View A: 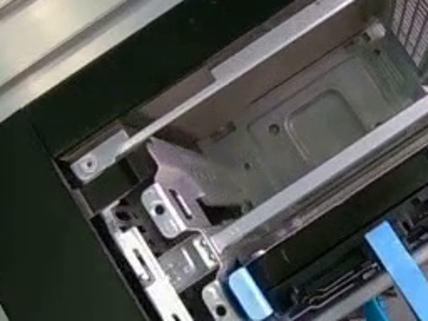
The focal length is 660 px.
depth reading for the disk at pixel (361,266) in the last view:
203mm
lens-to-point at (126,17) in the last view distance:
393mm
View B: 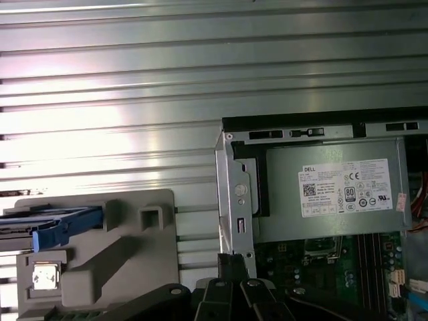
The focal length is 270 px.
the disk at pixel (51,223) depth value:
230mm
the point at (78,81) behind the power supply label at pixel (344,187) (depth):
158mm
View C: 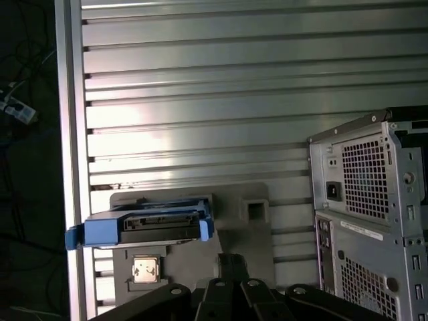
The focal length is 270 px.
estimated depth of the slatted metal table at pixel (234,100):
379mm
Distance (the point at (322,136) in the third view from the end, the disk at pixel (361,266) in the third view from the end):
162mm
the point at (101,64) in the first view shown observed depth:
202mm
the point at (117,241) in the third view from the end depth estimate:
202mm
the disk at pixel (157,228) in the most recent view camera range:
215mm
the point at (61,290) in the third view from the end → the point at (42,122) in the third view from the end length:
49mm
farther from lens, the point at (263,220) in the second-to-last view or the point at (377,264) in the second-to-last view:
the point at (377,264) in the second-to-last view
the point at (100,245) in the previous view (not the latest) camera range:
359mm
